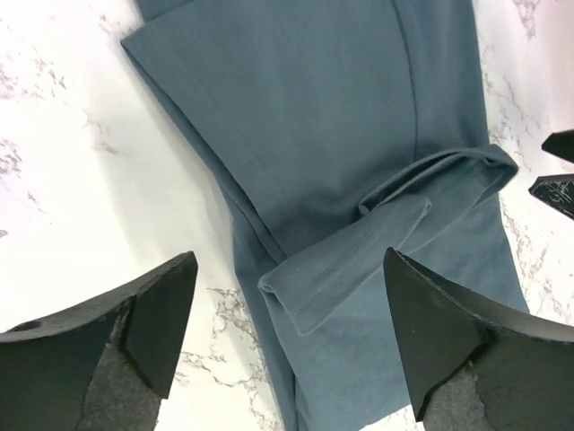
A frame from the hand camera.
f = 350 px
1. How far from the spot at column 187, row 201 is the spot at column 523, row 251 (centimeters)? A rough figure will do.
33 cm
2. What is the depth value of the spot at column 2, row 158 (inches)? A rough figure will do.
7 in
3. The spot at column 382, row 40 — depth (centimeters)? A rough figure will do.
26 cm
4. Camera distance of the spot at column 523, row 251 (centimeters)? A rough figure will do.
36 cm
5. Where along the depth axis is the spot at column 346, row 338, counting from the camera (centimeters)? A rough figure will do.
26 cm
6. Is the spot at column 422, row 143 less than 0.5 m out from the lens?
yes
